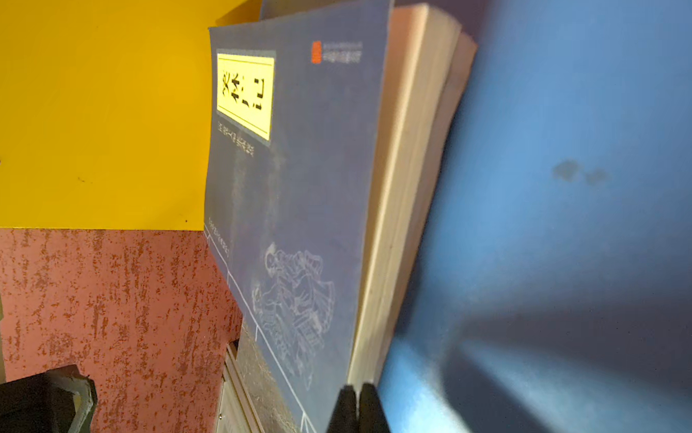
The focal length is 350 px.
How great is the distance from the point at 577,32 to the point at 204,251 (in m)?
0.65

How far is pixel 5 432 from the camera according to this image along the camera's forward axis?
261mm

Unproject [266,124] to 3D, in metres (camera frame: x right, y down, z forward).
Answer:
(-0.034, -0.037, 0.150)

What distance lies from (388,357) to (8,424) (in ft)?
1.03

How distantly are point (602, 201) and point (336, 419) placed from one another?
0.07 m

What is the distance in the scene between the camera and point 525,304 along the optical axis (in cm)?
8.0

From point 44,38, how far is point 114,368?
0.60 meters

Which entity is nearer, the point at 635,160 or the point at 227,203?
the point at 635,160

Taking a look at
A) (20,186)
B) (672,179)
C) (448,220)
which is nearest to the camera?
(672,179)

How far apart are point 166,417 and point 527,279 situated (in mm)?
821

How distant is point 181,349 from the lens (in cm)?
67.0

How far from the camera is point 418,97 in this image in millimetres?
79

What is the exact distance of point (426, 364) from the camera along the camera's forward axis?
4.13 inches

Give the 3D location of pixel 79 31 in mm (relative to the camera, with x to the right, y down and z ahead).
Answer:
(-144, -94, 189)

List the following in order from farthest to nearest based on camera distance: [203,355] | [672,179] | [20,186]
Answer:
[203,355] > [20,186] > [672,179]

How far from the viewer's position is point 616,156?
6.4cm

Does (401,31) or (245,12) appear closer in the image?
(401,31)

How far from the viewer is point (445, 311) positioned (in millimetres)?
100

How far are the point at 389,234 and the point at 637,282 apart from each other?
51mm

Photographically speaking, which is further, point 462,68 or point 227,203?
point 227,203

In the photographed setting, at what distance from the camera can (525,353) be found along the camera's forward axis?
0.08m

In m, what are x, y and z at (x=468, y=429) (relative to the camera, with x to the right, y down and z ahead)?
(0.032, 0.053, 0.093)

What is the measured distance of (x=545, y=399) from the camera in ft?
0.25
